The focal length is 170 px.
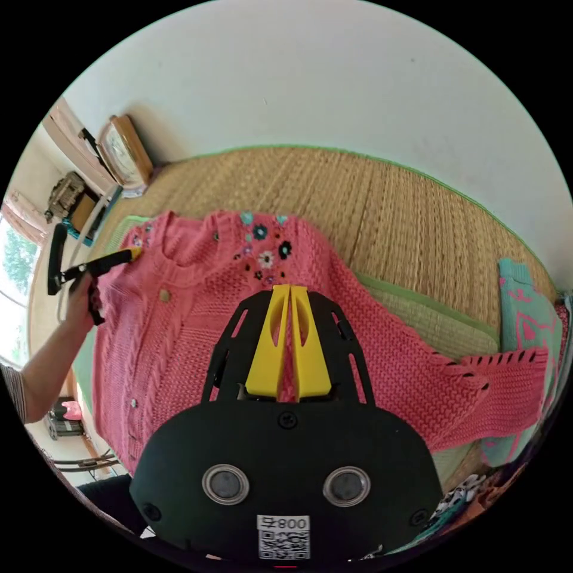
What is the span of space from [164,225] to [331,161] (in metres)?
0.383

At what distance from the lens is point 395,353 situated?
0.548ft

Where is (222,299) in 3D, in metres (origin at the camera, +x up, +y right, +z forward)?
(-0.011, -0.092, 0.224)

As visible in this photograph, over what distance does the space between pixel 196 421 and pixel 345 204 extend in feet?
1.004

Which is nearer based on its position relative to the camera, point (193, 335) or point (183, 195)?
point (193, 335)

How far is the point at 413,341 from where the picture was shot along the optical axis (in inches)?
6.38

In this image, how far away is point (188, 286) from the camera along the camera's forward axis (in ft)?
0.808

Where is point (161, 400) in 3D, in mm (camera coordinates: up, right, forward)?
(-185, -216, 200)

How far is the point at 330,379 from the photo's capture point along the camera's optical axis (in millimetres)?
63

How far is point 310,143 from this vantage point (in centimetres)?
29.2

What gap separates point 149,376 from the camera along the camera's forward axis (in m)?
0.216

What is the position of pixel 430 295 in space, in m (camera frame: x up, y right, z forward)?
(-0.004, 0.205, 0.190)

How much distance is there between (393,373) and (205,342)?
0.250 meters

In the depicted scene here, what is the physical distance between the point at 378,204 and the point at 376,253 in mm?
96

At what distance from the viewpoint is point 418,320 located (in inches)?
7.18

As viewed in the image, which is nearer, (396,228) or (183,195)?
(396,228)

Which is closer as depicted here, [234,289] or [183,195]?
[234,289]

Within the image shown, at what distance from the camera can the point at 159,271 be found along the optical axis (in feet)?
0.849

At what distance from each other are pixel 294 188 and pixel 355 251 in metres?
0.163

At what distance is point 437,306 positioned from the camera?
182mm

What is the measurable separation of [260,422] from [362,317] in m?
0.175
